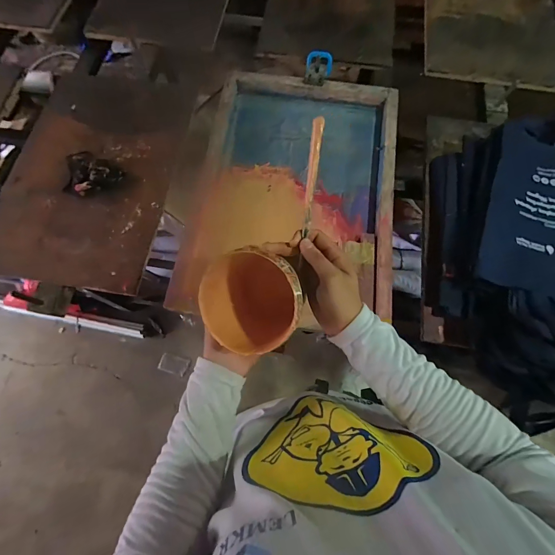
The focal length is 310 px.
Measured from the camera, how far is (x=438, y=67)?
868 millimetres

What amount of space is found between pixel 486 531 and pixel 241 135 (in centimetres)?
85.5

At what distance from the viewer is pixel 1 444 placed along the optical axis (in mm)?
1359

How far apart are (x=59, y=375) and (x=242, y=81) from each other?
1.527 metres

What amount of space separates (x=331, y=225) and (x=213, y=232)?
278 millimetres

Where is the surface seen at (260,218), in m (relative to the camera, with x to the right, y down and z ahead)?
(-0.041, -0.143, 0.733)

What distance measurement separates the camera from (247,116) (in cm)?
83.0

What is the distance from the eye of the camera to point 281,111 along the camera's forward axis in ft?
2.751

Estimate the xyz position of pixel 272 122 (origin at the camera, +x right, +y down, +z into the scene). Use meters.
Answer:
(-0.013, -0.419, 0.826)

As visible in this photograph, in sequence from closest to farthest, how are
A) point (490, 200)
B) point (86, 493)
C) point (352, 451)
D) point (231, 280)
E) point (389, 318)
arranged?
point (352, 451) → point (231, 280) → point (389, 318) → point (490, 200) → point (86, 493)

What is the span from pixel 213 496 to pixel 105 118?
1003 mm

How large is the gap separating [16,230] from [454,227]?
3.231ft

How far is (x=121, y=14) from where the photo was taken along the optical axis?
1.038m

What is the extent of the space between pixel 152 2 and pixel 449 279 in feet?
4.288

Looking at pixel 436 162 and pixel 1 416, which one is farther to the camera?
pixel 1 416

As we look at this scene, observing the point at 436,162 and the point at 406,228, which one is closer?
the point at 436,162

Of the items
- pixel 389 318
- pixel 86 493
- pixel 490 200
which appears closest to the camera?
pixel 389 318

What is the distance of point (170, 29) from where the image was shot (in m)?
1.118

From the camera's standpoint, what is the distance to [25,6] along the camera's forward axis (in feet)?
5.257

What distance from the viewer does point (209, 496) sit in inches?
14.12

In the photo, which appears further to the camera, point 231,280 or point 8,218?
point 8,218

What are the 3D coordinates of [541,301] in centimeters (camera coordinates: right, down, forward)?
(47.3, 4.3, 54.6)

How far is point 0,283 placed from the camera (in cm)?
161.5
